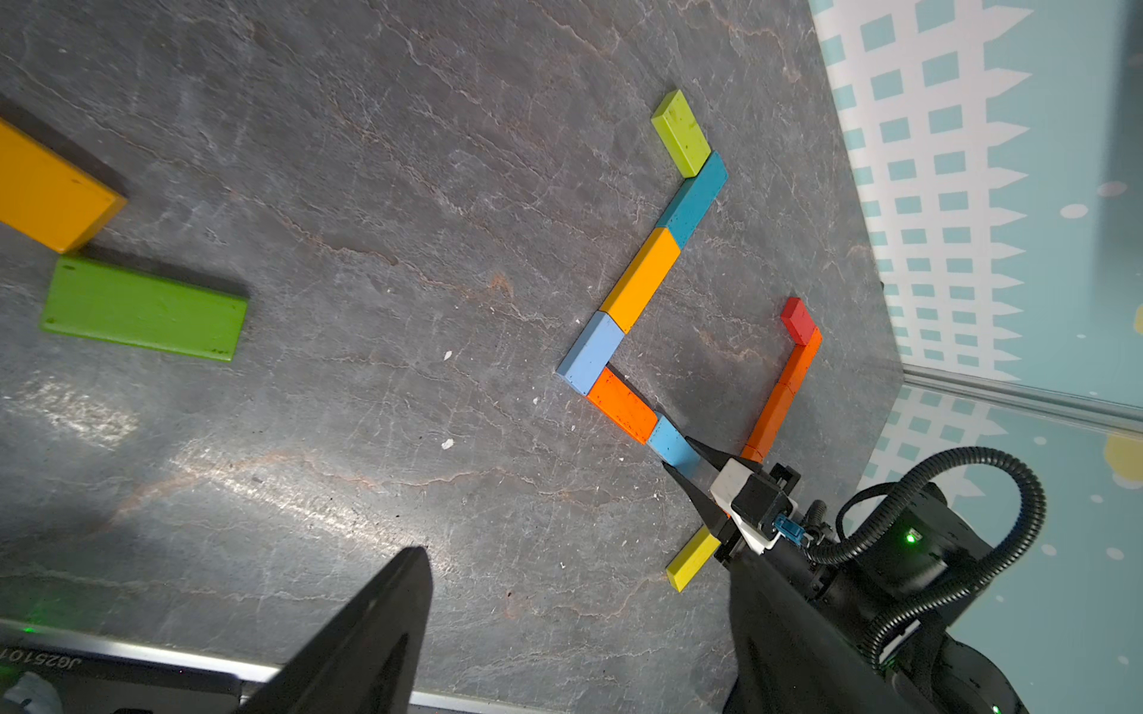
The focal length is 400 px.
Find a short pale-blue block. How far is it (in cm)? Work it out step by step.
Location: (581, 368)
Edges: (570, 384), (613, 320)
Apparent span = √((613 - 570)² + (384 - 320)²) = 77 px
Real span ≈ 6.0 cm
Depth = focal length × real span / apparent span = 400 × 6.0 / 77 = 31.2 cm
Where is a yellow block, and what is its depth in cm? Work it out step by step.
Location: (637, 286)
Edges: (614, 319), (671, 234)
Apparent span = √((671 - 614)² + (319 - 234)²) = 102 px
Real span ≈ 8.8 cm
Depth = focal length × real span / apparent span = 400 × 8.8 / 102 = 34.5 cm
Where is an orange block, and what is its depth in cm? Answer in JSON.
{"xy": [609, 395], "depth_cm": 34.0}
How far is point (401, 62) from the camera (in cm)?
22.7
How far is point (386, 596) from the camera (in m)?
0.081
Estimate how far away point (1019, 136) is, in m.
0.450
